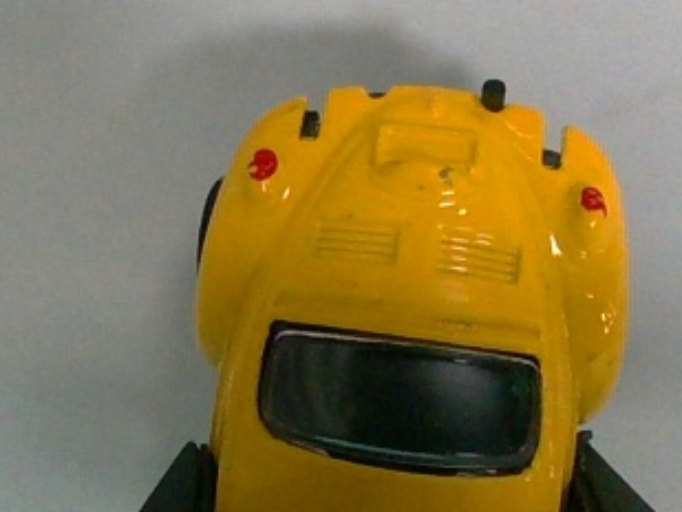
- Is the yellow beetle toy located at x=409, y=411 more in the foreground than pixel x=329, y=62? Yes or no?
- Yes.
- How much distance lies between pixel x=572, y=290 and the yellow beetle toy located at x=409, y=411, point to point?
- About 2.1 cm.
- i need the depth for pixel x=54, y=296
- About 15.1 cm.
